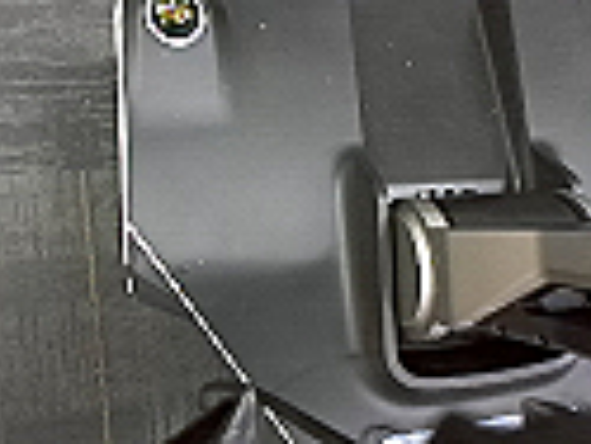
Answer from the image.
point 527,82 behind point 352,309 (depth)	7.2 cm.
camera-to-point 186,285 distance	38.7 cm.
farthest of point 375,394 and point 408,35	Point 408,35.
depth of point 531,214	36.7 cm.
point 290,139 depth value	41.9 cm.
